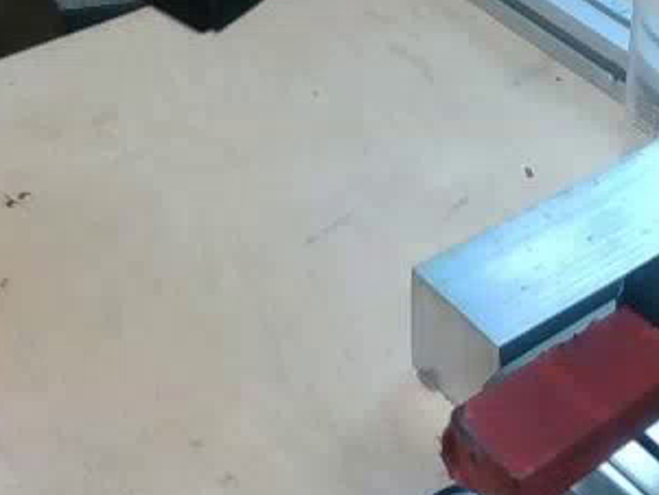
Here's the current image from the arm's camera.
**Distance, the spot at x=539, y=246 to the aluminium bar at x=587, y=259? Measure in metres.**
0.02m

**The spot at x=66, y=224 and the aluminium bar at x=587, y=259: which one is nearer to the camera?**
The aluminium bar at x=587, y=259

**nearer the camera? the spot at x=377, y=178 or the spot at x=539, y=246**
The spot at x=539, y=246

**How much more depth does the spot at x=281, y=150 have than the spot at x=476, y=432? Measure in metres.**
0.38m

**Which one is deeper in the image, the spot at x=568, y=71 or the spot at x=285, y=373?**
The spot at x=568, y=71

